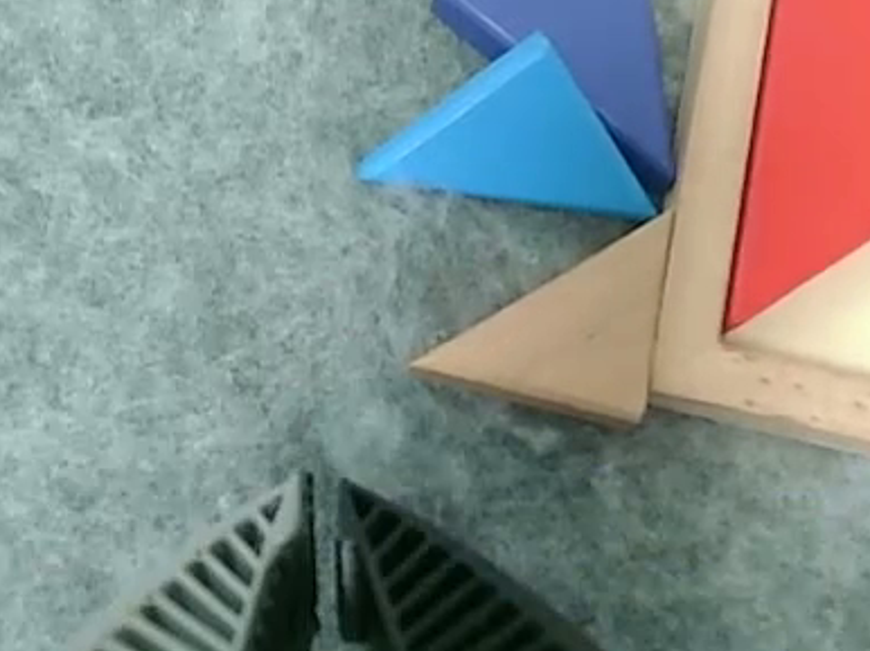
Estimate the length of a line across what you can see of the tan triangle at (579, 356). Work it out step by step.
Actual span ≈ 2.4 cm
Edges: (539, 287), (619, 424)
Span in the image = √((619 - 539)² + (424 - 287)²) = 159 px
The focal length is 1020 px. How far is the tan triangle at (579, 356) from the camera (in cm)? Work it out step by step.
Depth = focal length · actual span / span in the image = 1020 · 2.4 / 159 = 15.4 cm
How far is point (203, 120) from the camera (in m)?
0.15
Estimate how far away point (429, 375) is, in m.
0.15
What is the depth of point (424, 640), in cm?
10.2
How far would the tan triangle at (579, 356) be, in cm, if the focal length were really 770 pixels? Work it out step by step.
Depth = focal length · actual span / span in the image = 770 · 2.4 / 159 = 11.6 cm
